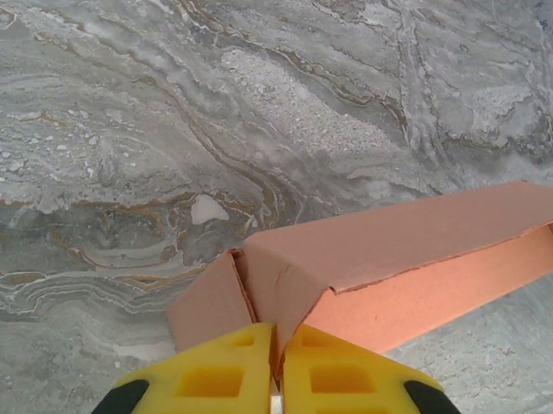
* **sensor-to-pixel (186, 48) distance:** 10 inches.
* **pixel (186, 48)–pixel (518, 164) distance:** 13 inches.
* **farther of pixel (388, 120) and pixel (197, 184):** Pixel (388, 120).
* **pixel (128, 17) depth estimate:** 9 inches.
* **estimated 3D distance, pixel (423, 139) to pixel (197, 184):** 8 inches.
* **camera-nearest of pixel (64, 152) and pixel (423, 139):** Pixel (64, 152).
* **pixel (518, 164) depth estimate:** 15 inches.
